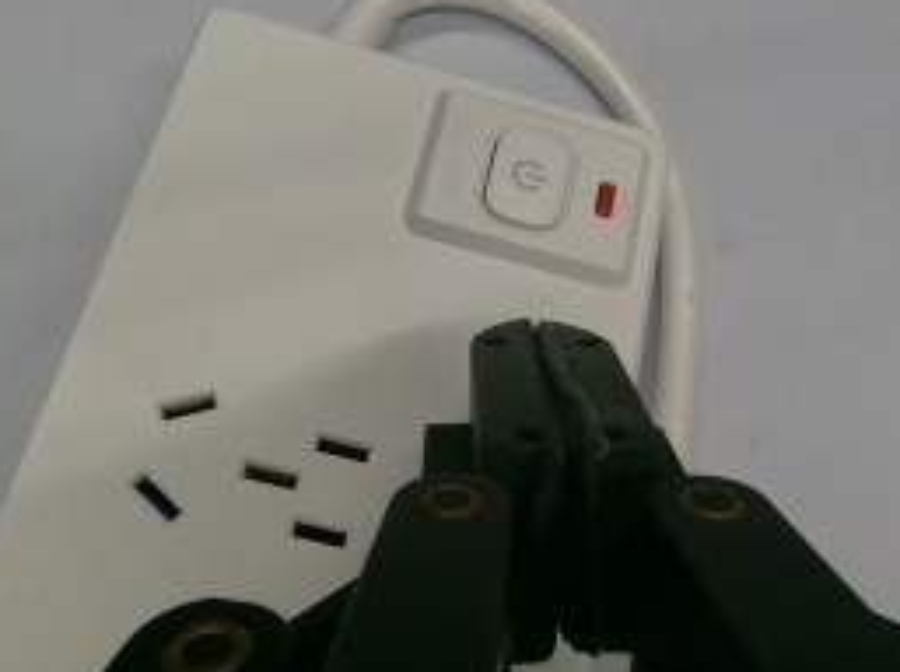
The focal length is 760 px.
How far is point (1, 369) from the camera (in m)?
0.130
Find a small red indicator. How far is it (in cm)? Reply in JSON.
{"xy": [604, 187], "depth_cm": 13.0}
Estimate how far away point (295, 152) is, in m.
0.124
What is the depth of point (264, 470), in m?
0.109
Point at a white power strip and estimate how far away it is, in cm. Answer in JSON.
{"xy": [376, 208], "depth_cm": 12.4}
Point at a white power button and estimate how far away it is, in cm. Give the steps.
Position in the image: (530, 162)
Edges: (493, 169), (564, 187)
Apparent size = √((564 - 493)² + (187 - 169)²) = 73 px
Physical size ≈ 1.2 cm
Depth = focal length · physical size / apparent size = 760 · 1.2 / 73 = 12.5 cm
